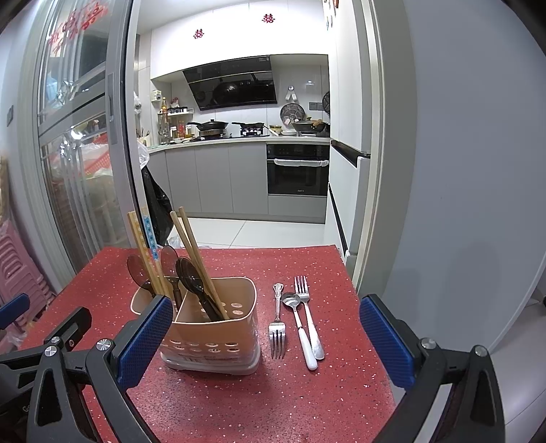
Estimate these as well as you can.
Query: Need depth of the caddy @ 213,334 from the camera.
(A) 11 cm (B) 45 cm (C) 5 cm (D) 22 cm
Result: (D) 22 cm
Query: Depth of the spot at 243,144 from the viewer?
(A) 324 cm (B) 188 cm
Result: (B) 188 cm
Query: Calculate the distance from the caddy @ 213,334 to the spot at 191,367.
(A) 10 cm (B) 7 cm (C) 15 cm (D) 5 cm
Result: (A) 10 cm
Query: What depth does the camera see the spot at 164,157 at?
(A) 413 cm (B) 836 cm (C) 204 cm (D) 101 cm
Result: (C) 204 cm
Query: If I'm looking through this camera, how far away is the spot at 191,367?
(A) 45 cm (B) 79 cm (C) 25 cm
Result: (C) 25 cm
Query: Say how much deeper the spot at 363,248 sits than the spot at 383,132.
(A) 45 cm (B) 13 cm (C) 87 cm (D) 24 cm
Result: (B) 13 cm
